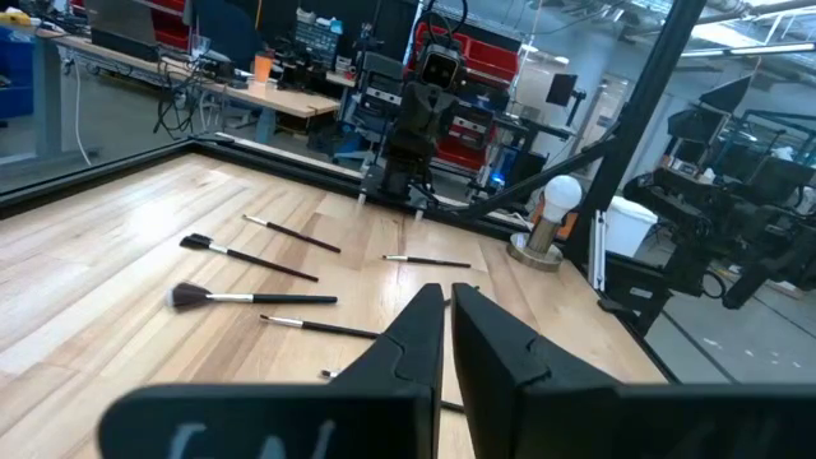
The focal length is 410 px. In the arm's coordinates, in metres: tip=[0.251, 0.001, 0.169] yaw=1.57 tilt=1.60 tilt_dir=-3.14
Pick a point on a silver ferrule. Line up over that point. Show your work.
Silver ferrule: at (225, 297)
Where the gripper would land: below the image
Gap right in the image: about -0.138 m
Gap up in the image: about 0.246 m
Image right, in the arm's axes = (cos(yaw), sin(yaw)) = (cos(1.57), sin(1.57)) = (0.001, 1.000)
Image up, in the arm's axes = (-sin(yaw), cos(yaw)) = (-1.000, 0.001)
Move = gap right * image right + gap up * image up = -0.138 * (0.001, 1.000) + 0.246 * (-1.000, 0.001) = (-0.246, -0.138) m
Goal = tip + move = (0.251, 0.001) + (-0.246, -0.138) = (0.005, -0.137) m
Length of the move = sqrt((-0.246)^2 + (-0.138)^2) = 0.282 m
Lined up before the move (within 0.02 m)? 0.282 >= 0.02, so no
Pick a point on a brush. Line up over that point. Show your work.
Brush: at (199, 242)
Where the gripper would land: below the image
Gap right in the image: about -0.204 m
Gap up in the image: about 0.332 m
Image right, in the arm's axes = (cos(yaw), sin(yaw)) = (cos(1.57), sin(1.57)) = (0.001, 1.000)
Image up, in the arm's axes = (-sin(yaw), cos(yaw)) = (-1.000, 0.001)
Move = gap right * image right + gap up * image up = -0.204 * (0.001, 1.000) + 0.332 * (-1.000, 0.001) = (-0.332, -0.204) m
Goal = tip + move = (0.251, 0.001) + (-0.332, -0.204) = (-0.081, -0.203) m
Length of the move = sqrt((-0.332)^2 + (-0.204)^2) = 0.390 m
Lined up before the move (within 0.02 m)? 0.390 >= 0.02, so no
